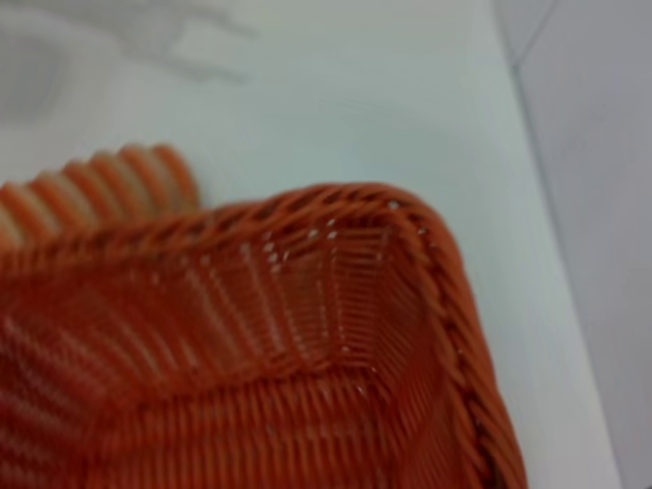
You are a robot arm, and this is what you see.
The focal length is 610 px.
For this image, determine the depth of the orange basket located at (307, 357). Maybe 0.316 m.
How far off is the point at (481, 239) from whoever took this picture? Depth: 0.418 m.
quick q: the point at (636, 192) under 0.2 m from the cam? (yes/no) no
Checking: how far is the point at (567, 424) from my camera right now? Close to 0.348 m.
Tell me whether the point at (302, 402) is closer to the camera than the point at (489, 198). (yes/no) yes
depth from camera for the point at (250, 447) Looks like 0.289 m.
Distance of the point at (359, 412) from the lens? Around 0.310 m.
